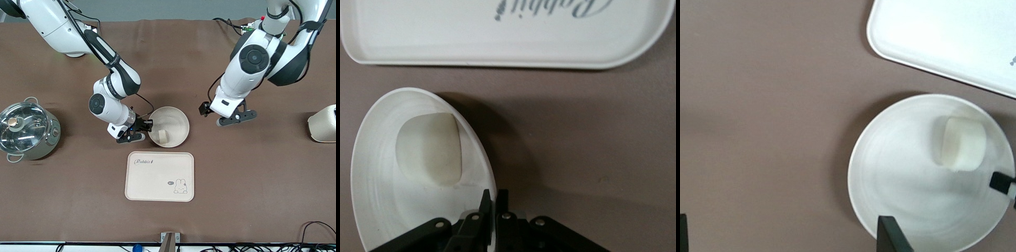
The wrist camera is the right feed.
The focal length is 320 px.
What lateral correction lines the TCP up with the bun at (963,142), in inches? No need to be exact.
Close to 8 inches to the right.
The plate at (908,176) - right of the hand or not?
yes
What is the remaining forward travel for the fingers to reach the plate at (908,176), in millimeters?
I'd say 257 millimeters.
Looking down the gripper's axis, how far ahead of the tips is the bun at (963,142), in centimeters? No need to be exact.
22 centimeters forward.
